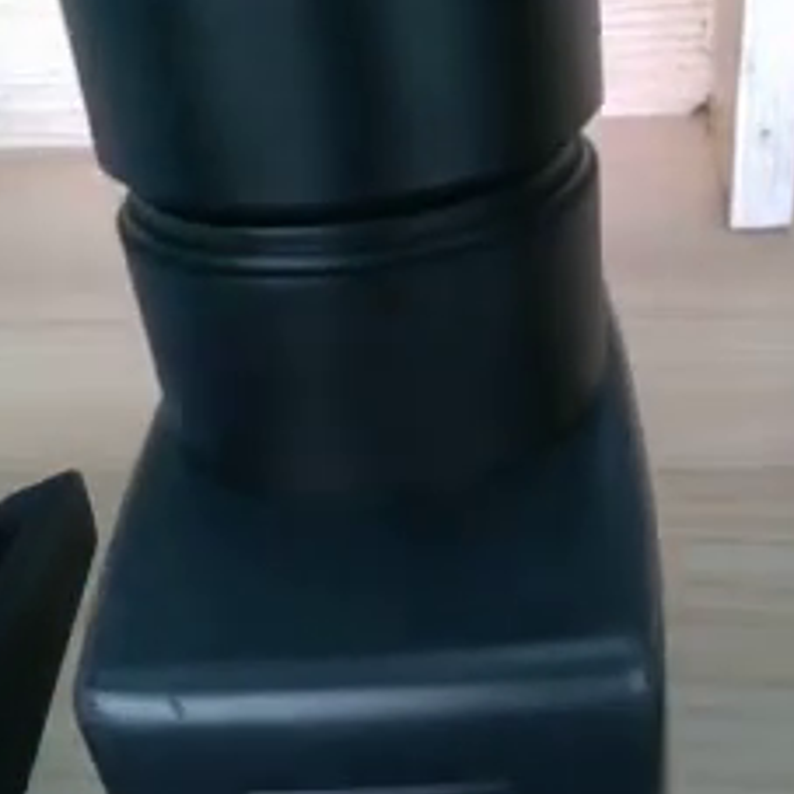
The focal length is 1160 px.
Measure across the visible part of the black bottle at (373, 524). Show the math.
Real size ≈ 3.5 cm
Endpoints: (113, 535), (651, 513)
Size in the image = √((651 - 113)² + (535 - 513)²) = 538 px
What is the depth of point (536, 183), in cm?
6.7
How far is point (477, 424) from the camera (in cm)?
7.2
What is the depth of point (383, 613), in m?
0.066
